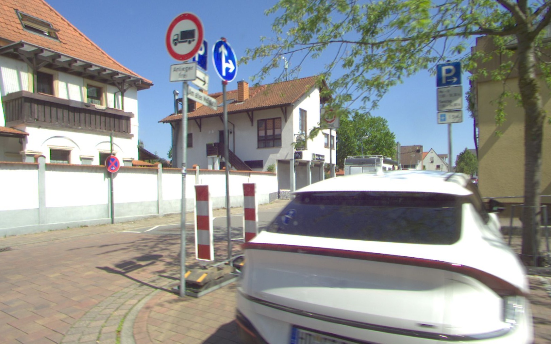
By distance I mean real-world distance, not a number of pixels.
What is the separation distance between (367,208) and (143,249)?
20.7 feet

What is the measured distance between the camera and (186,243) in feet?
26.8

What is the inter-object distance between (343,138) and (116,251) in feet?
166

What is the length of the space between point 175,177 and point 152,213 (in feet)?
6.45

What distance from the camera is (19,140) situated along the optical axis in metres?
13.2

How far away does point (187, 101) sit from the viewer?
4.32 metres

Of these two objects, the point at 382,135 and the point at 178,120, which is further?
the point at 382,135

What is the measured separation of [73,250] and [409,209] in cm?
781

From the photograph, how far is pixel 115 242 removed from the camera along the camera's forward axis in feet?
27.9

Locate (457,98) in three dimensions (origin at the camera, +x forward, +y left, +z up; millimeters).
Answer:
(6124, -3296, 1272)

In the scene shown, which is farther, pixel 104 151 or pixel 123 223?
pixel 104 151

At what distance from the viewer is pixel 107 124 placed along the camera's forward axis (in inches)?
588

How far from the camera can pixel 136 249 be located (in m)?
7.36

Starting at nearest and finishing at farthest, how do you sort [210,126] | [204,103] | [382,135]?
[204,103], [210,126], [382,135]

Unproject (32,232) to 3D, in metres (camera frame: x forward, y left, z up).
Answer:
(9.83, 7.23, -1.74)

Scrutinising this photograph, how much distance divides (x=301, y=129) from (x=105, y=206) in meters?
17.7

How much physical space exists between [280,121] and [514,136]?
692 inches

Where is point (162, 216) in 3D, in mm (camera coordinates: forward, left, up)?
(14077, 4820, -1810)

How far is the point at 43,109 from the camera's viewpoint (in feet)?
41.8

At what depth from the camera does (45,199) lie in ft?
33.4

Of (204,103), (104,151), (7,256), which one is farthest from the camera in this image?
(104,151)

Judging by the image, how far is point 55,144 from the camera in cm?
1309

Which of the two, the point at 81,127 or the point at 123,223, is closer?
the point at 123,223
